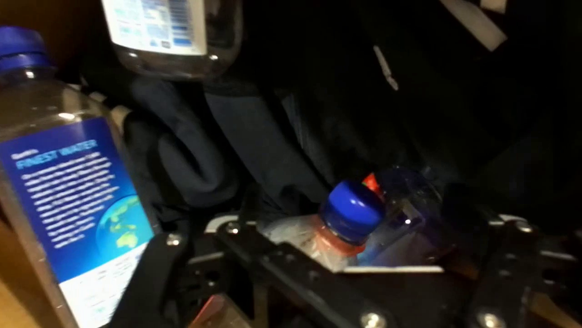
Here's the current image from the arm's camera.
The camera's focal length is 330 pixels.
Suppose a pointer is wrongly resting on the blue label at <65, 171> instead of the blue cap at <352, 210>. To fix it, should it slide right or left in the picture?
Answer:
right
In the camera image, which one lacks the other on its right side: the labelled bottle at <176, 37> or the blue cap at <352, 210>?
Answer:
the blue cap
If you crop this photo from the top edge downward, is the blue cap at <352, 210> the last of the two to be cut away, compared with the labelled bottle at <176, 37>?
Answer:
yes
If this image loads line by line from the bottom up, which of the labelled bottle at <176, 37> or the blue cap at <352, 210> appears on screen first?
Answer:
the blue cap
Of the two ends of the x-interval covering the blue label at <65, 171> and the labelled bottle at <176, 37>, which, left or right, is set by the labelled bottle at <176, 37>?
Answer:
right
